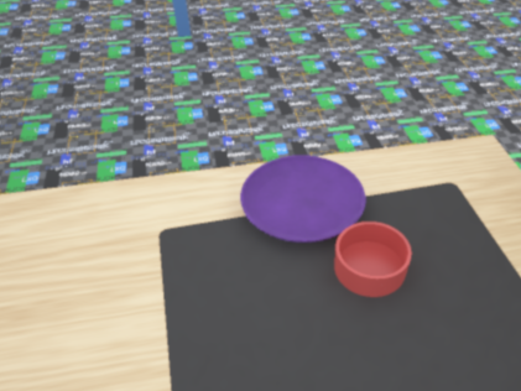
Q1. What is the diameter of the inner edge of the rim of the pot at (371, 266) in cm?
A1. 9.8

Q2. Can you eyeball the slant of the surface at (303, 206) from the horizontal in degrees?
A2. 0

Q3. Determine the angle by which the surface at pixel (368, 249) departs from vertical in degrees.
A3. 90

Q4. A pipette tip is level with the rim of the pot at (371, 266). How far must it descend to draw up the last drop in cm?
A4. 3.8

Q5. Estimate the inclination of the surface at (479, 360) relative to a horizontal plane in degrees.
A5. 0

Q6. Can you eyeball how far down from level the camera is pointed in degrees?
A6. 43

